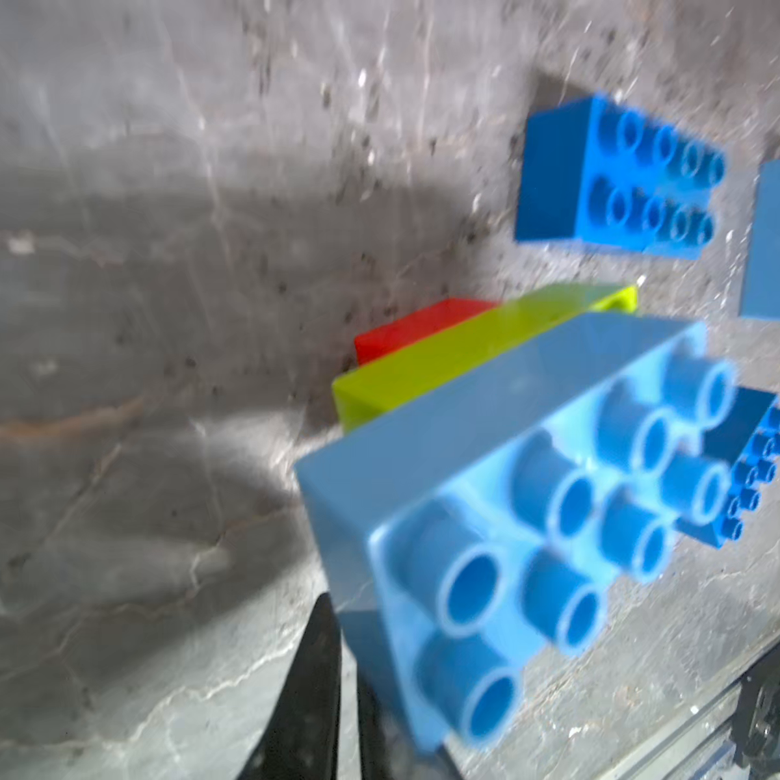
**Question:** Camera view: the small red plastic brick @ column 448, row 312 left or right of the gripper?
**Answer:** To line up with the small red plastic brick @ column 448, row 312, the gripper must shift right.

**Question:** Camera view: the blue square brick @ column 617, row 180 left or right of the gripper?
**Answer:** To line up with the blue square brick @ column 617, row 180, the gripper must shift right.

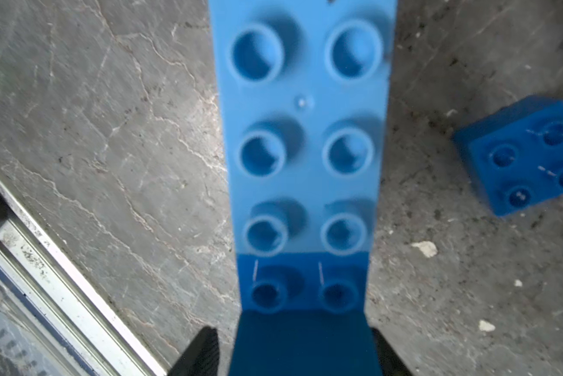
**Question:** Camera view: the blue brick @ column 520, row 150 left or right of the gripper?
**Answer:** To line up with the blue brick @ column 520, row 150, the gripper must shift right.

